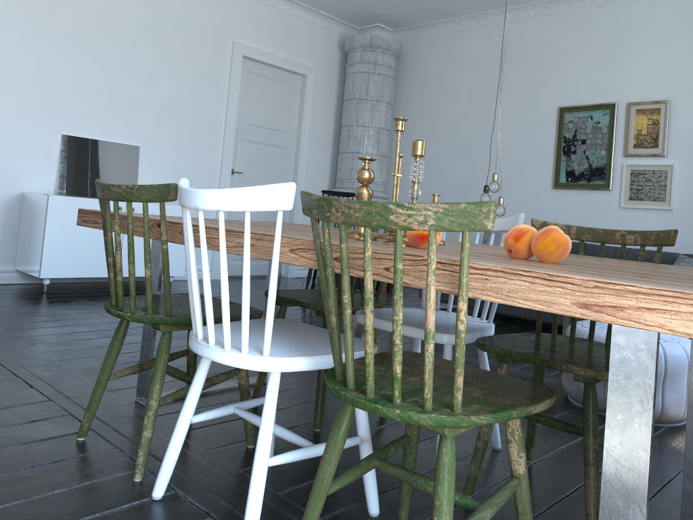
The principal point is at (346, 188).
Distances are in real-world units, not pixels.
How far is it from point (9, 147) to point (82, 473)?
376 cm

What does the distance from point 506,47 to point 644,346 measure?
5722mm

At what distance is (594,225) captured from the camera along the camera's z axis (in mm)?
5585

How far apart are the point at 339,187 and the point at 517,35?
2.59 m

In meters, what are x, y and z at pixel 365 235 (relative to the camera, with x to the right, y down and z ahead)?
(0.04, 0.09, 1.10)

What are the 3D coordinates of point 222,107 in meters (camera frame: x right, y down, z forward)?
(-1.28, -0.84, 6.12)

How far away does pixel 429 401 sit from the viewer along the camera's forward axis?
1.07 metres

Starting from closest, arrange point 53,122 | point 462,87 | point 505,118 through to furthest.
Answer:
point 53,122 < point 505,118 < point 462,87

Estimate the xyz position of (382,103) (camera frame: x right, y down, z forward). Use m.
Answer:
(0.42, -1.00, 6.99)

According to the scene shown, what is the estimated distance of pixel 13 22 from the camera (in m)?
4.68

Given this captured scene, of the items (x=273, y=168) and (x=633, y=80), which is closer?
(x=633, y=80)

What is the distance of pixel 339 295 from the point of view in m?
2.49

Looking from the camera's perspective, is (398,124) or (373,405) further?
(398,124)

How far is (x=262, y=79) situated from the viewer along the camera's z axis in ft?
21.6

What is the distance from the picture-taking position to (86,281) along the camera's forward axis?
5.15 m

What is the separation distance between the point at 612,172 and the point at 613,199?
0.80 feet

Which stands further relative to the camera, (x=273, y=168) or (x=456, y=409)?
(x=273, y=168)

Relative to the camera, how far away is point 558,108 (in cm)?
593

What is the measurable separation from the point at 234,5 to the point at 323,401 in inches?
195

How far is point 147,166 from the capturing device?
5.55 meters

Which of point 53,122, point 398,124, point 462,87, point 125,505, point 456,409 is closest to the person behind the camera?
point 456,409

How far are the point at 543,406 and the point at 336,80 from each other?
640cm

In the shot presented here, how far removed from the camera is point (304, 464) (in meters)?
1.85
